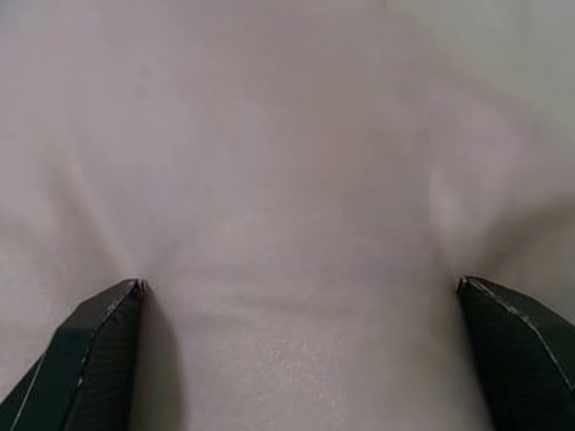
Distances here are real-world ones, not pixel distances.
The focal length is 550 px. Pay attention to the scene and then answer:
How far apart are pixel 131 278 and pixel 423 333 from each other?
0.183 ft

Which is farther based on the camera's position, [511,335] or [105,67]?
[105,67]

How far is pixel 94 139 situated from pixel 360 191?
0.195ft

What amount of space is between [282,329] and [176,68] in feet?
0.208

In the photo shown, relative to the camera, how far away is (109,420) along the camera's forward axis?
83 mm

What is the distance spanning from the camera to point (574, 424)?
75 millimetres

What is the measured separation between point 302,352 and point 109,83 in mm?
76

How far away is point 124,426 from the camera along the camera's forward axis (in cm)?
9.0

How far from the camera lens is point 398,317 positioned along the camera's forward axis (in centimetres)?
9.6

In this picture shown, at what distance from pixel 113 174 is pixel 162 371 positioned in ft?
0.144

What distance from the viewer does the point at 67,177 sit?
11.9cm

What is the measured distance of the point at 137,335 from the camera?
0.324 feet

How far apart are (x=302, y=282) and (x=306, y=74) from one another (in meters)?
0.048

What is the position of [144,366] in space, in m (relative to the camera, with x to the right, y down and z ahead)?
(-0.026, 0.027, 0.097)

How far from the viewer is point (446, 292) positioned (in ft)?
0.340

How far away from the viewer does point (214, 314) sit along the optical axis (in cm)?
9.7

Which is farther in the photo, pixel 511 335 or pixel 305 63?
pixel 305 63

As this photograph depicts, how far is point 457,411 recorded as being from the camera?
0.089m

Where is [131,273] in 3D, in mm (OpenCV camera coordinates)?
(-31, 12, 107)

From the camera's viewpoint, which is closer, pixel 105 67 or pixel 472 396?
pixel 472 396

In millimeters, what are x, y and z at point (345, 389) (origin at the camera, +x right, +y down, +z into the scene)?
(9, 27, 87)
